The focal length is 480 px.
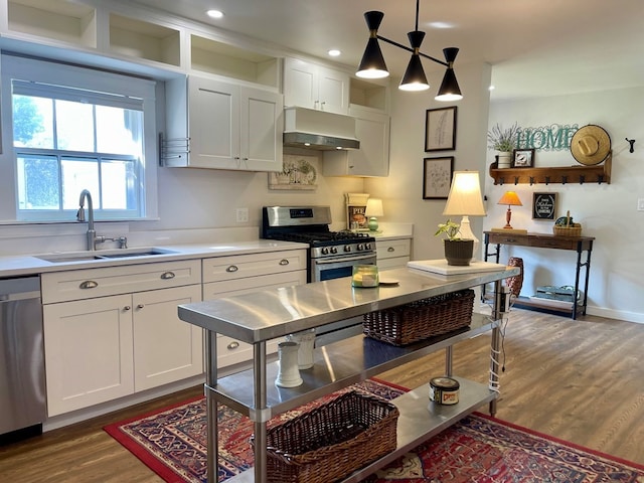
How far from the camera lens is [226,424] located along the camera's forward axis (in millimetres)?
2652

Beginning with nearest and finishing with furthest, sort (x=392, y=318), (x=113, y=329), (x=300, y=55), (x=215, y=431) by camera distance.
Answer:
1. (x=215, y=431)
2. (x=392, y=318)
3. (x=113, y=329)
4. (x=300, y=55)

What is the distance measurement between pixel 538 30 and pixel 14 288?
3.66 meters

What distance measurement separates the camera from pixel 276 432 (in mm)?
2051

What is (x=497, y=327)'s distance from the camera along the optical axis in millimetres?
2705

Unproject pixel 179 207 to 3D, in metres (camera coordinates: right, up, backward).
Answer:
(-1.09, 0.26, -3.66)

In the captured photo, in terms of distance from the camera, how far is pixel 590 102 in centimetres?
531

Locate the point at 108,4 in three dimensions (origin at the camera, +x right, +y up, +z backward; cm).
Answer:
(-129, 143, -290)

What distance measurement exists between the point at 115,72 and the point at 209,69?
761mm

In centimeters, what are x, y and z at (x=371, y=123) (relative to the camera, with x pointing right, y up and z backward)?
(49, 117, -475)

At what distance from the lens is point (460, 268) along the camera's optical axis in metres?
2.43

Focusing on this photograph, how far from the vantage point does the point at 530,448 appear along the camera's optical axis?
2461 mm

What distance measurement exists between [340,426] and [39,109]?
263 centimetres

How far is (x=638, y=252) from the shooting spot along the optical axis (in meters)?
5.09

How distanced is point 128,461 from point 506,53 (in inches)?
157

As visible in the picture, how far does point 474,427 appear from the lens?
8.78 feet

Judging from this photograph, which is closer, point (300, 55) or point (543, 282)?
point (300, 55)

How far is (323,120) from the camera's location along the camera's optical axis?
414 cm

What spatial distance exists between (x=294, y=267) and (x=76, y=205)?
157cm

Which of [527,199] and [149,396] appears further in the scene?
[527,199]

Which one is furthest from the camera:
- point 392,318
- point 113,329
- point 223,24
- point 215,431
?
point 223,24

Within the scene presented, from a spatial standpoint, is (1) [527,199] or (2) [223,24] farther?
(1) [527,199]

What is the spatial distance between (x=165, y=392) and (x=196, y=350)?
0.32 metres
